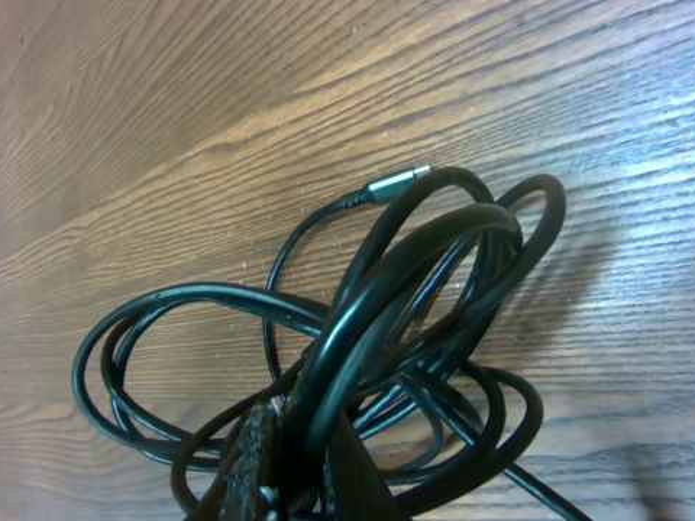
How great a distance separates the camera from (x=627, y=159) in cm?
16.4

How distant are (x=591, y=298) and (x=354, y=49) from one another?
0.505 feet

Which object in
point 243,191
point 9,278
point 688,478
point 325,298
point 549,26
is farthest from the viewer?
point 9,278

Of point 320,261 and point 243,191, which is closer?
point 320,261

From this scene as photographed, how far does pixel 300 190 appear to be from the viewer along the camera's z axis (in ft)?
0.81

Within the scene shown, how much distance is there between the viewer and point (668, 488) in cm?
15.8

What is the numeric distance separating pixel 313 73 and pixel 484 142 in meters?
0.10

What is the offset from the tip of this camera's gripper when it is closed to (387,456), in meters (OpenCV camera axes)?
(0.025, 0.056, 0.123)

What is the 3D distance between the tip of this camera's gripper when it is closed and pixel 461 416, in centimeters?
6.8

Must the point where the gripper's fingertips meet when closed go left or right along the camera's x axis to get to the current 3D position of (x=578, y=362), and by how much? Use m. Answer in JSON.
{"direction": "right", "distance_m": 0.089}

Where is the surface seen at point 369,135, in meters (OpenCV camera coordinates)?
(0.010, -0.059, 0.223)

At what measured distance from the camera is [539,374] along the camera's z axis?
18.1 cm

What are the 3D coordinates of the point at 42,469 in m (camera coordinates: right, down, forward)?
(-0.301, 0.207, 0.442)

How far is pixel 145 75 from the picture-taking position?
1.097 feet

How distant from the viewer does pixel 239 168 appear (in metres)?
0.28

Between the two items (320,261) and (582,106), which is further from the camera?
(320,261)

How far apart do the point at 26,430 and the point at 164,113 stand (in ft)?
1.23

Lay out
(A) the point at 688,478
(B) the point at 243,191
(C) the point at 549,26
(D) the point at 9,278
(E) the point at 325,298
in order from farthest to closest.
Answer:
(D) the point at 9,278 → (B) the point at 243,191 → (E) the point at 325,298 → (C) the point at 549,26 → (A) the point at 688,478

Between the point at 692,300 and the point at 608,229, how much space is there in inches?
1.28

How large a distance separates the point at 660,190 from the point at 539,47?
0.07m

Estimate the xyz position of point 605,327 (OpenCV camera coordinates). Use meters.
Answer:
(0.089, 0.023, 0.168)

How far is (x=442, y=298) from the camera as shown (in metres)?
0.20

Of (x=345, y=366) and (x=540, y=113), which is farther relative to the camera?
(x=540, y=113)

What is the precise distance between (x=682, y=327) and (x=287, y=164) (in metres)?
0.18

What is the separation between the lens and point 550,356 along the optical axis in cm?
17.8

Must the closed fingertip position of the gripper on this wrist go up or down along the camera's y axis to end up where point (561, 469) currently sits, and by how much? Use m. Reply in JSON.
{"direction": "down", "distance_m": 0.042}

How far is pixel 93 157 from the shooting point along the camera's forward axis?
38.0cm
